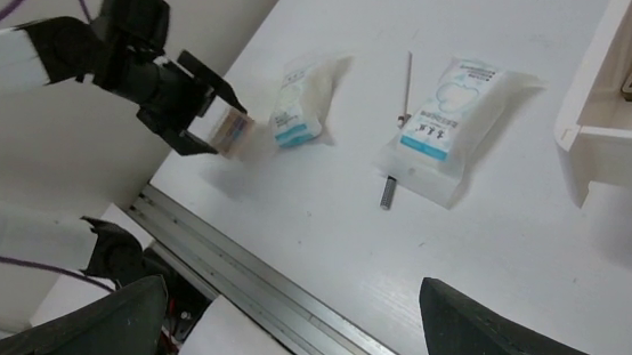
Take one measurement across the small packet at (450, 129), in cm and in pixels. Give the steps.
True size ≈ 15.7 cm
Endpoints: (407, 188), (497, 68)
Apparent size = √((497 − 407)² + (188 − 68)²) = 150 px
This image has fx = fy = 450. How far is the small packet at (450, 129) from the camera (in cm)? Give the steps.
Distance from the camera = focal length × true size / apparent size = 450 × 15.7 / 150 = 47.1 cm
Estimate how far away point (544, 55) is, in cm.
49.3
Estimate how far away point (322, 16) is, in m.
0.766
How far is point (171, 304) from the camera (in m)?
0.624
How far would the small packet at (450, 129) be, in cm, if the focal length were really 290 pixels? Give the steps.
Distance from the camera = focal length × true size / apparent size = 290 × 15.7 / 150 = 30.4 cm
